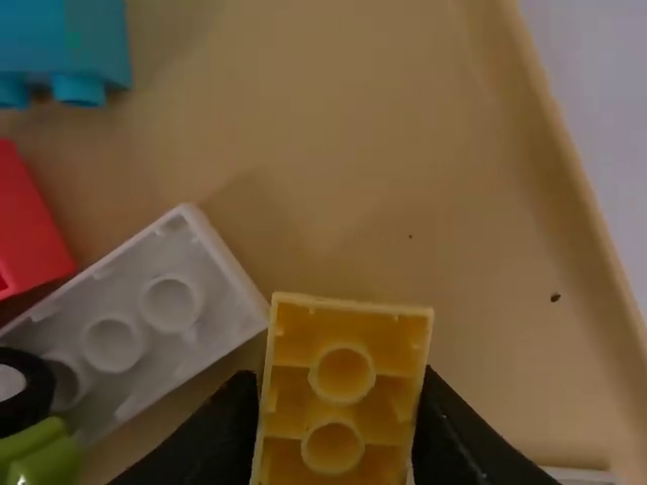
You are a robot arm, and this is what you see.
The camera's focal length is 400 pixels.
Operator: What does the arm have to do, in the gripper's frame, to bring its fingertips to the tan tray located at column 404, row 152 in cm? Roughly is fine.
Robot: right: 2 cm, up: 5 cm and forward: 3 cm
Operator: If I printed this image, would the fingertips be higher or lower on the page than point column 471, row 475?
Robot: higher
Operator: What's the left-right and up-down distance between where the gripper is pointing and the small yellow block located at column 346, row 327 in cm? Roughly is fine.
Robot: right: 0 cm and up: 2 cm
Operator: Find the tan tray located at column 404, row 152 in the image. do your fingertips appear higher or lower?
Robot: lower
